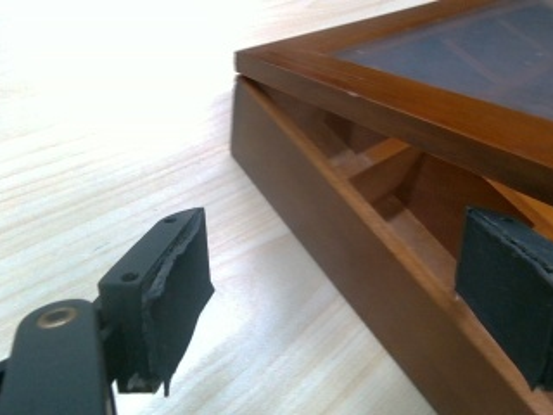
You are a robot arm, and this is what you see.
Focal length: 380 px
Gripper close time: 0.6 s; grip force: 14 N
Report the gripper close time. The gripper close time is 0.6 s.
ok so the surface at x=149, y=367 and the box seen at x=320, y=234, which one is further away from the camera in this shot box seen at x=320, y=234
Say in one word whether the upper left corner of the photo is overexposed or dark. Overexposed
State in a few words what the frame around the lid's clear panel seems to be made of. Brown stained wood
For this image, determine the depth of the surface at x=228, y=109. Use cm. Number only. 22.9
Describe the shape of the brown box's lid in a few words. Flat and rectangular
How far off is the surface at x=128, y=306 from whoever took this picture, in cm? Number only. 6.4
